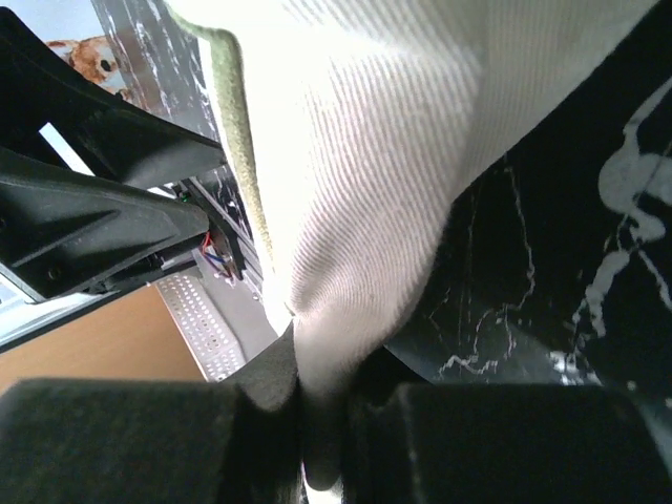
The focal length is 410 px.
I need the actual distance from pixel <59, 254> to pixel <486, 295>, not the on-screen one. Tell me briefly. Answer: Roughly 183 mm in a straight line.
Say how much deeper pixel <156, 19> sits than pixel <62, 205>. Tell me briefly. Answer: My estimate is 143 mm.
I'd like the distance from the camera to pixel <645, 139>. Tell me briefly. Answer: It's roughly 75 mm from the lens.
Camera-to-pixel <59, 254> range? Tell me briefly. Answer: About 185 mm from the camera.
